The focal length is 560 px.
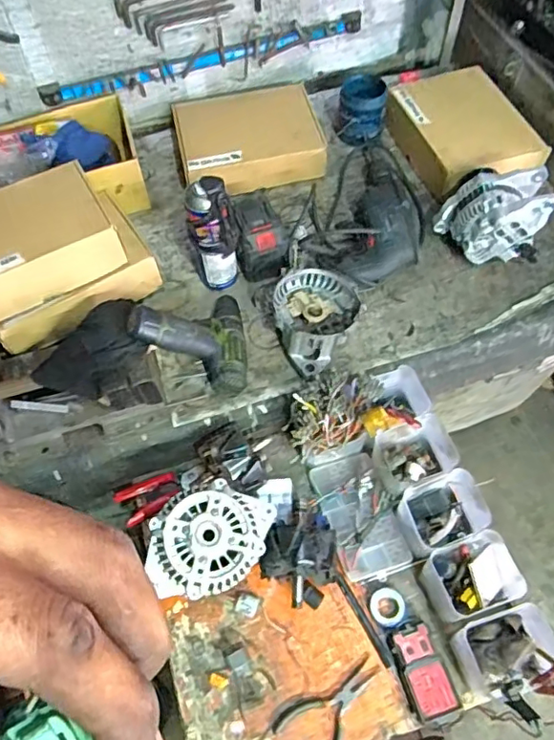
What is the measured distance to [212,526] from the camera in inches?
28.05

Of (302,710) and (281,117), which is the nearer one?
(302,710)

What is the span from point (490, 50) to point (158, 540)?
115.6cm

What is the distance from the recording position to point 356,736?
0.708 metres

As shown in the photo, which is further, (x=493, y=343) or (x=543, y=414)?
(x=543, y=414)

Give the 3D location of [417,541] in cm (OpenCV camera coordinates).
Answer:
(19.4, 23.7, 76.7)

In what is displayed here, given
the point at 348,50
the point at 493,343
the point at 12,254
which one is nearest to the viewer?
the point at 12,254

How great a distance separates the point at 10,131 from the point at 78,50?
0.651ft

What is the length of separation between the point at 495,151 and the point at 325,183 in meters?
0.322

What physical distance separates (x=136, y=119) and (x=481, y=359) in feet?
2.829

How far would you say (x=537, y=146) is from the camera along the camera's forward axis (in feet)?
3.424

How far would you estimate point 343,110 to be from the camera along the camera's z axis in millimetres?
1120

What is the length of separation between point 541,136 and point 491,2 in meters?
0.382

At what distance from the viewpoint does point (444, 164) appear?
1.034 metres

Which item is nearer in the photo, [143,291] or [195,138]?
[143,291]

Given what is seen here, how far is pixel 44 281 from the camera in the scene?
84.6 centimetres

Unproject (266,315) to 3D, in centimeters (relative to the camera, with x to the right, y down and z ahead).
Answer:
(-1.7, -9.2, 95.1)

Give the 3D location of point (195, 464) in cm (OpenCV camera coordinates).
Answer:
(-13.2, 15.2, 89.7)

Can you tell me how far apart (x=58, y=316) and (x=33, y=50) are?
0.509 metres

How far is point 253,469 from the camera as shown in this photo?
803 mm

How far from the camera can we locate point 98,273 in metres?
0.878

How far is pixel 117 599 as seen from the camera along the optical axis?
5.98 inches

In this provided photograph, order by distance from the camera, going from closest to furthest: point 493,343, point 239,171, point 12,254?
point 12,254 → point 493,343 → point 239,171
